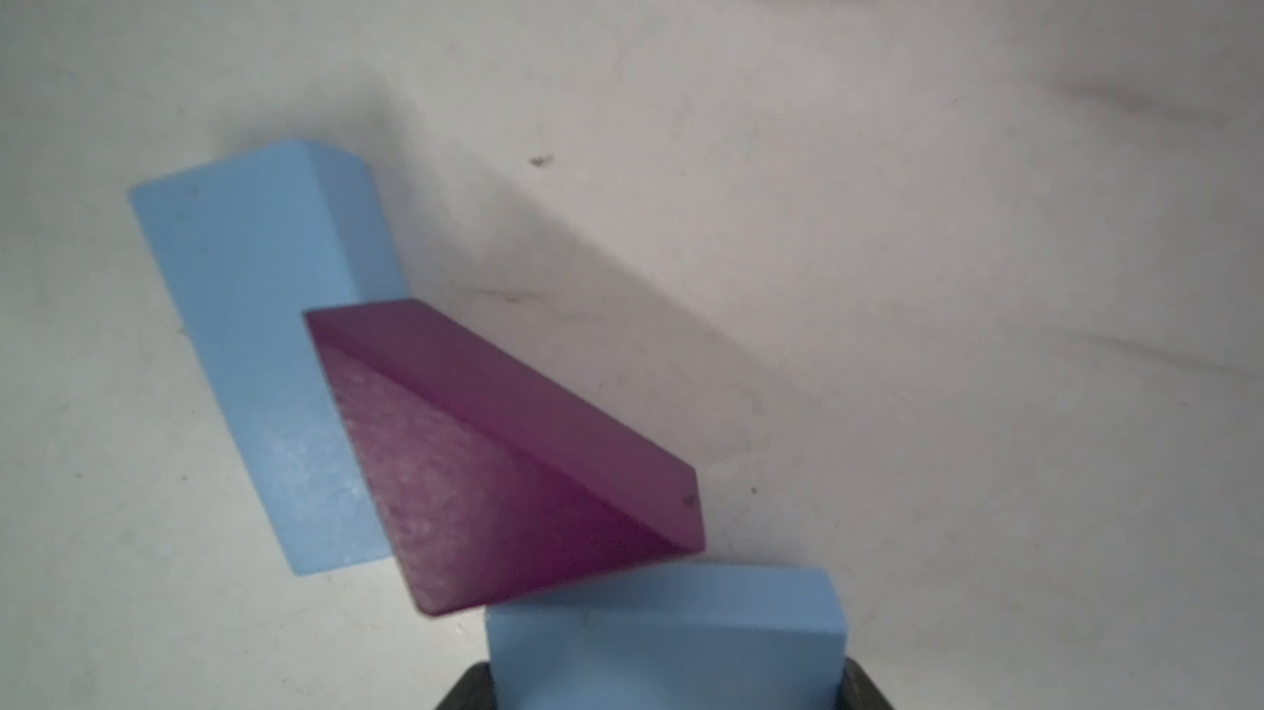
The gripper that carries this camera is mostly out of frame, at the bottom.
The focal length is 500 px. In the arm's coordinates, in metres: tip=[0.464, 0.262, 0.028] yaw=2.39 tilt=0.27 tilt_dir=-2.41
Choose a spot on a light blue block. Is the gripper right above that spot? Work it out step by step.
Light blue block: pixel (667, 656)
Going straight down, the gripper lands at: (669, 690)
Offset right in the image: about -0.001 m
Offset up in the image: about 0.013 m
Image right, in the arm's axes = (cos(yaw), sin(yaw)) = (cos(2.39), sin(2.39)) = (-0.731, 0.683)
Image up, in the arm's axes = (-sin(yaw), cos(yaw)) = (-0.683, -0.731)
Move = offset right * image right + offset up * image up = -0.001 * (-0.731, 0.683) + 0.013 * (-0.683, -0.731) = (-0.008, -0.010) m
Goal = tip + move = (0.464, 0.262) + (-0.008, -0.010) = (0.456, 0.252) m
Distance to move = sqrt((-0.008)^2 + (-0.010)^2) = 0.013 m
Lined up (within 0.02 m)? 0.013 < 0.02, so yes
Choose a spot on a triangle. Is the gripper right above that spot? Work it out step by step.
Triangle: pixel (501, 464)
Going straight down, the gripper lands at: (669, 690)
Offset right in the image: about -0.023 m
Offset up in the image: about 0.048 m
Image right, in the arm's axes = (cos(yaw), sin(yaw)) = (cos(2.39), sin(2.39)) = (-0.731, 0.683)
Image up, in the arm's axes = (-sin(yaw), cos(yaw)) = (-0.683, -0.731)
Move = offset right * image right + offset up * image up = -0.023 * (-0.731, 0.683) + 0.048 * (-0.683, -0.731) = (-0.016, -0.051) m
Goal = tip + move = (0.464, 0.262) + (-0.016, -0.051) = (0.448, 0.211) m
Distance to move = sqrt((-0.016)^2 + (-0.051)^2) = 0.053 m
Lined up (within 0.02 m)? 0.053 >= 0.02, so no
